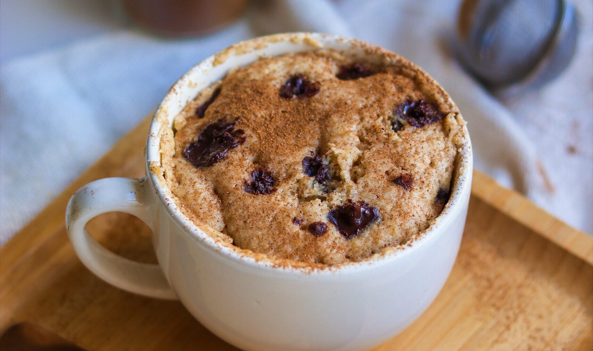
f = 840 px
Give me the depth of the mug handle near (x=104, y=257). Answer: 10.2 inches
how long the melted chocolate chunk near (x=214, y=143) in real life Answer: 0.7 inches
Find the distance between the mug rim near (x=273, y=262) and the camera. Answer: 8.7 inches
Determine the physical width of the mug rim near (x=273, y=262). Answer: 3.5 inches
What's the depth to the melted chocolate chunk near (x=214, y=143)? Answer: 10.0 inches
